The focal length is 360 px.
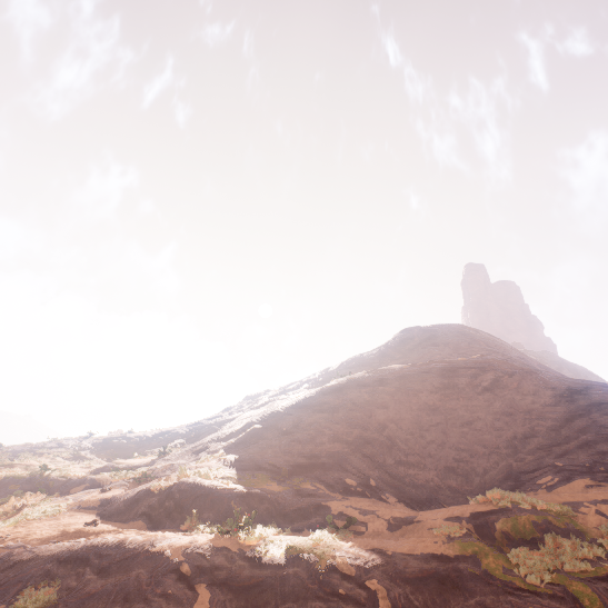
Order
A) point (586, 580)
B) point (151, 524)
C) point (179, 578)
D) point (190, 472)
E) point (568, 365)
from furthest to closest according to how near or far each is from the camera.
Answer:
point (568, 365) > point (190, 472) > point (151, 524) > point (179, 578) > point (586, 580)

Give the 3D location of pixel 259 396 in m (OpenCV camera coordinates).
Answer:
(-4.82, 10.53, 38.99)

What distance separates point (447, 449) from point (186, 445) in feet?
60.6

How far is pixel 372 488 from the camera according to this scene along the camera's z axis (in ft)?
36.5

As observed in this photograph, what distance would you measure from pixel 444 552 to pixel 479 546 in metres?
0.76

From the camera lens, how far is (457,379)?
54.8 feet

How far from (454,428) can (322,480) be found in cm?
645

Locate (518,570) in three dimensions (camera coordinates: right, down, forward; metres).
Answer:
(3.66, 4.60, 5.74)

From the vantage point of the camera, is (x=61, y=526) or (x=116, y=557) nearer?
(x=116, y=557)

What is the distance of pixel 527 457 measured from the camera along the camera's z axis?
12.2 meters

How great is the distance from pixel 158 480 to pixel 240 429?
21.9ft

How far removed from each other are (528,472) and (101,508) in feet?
46.8

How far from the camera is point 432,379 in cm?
1715

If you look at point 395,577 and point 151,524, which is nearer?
point 395,577

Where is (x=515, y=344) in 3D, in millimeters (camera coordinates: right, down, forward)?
(38478, 7843, 62931)

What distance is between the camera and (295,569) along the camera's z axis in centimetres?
632

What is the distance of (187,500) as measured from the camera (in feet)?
33.9

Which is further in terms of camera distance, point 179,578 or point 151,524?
point 151,524

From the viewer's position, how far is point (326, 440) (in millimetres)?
14047

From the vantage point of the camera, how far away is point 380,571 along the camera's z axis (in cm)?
597

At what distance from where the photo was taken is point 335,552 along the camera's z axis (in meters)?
6.62

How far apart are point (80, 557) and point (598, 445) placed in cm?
1486

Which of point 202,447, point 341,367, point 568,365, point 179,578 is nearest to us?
point 179,578
